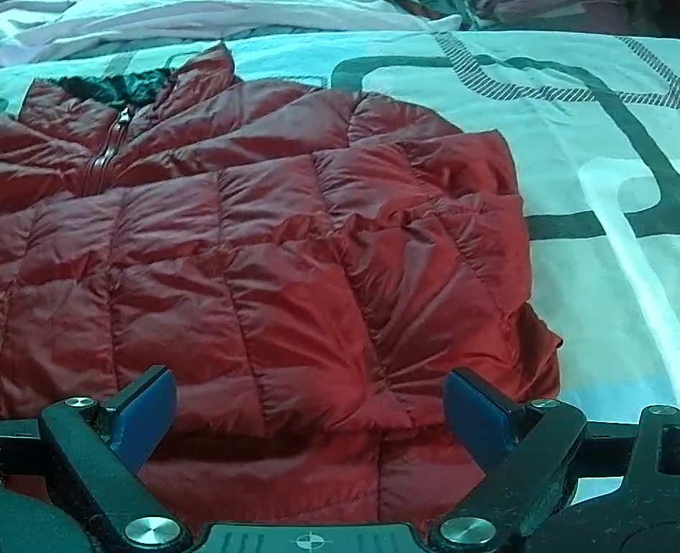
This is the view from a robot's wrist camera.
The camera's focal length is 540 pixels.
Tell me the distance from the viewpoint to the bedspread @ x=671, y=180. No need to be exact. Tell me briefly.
13 in from the camera.

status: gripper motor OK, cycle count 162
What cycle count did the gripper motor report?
The gripper motor reported a cycle count of 162.

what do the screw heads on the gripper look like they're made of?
Shiny metal

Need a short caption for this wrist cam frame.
Gripper over a red puffer jacket

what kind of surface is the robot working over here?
A bed with a patterned sheet

